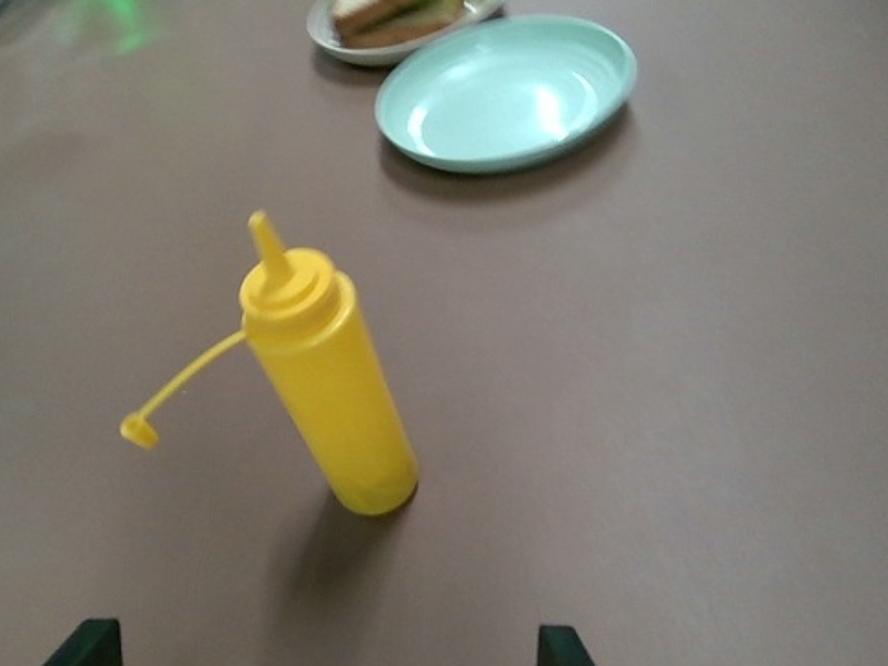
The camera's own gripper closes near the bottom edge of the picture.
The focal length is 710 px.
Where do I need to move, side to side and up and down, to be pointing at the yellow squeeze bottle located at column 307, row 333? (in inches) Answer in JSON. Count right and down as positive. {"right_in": -0.6, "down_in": -2.6}
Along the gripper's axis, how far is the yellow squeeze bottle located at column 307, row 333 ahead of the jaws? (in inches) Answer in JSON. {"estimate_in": 4.2}
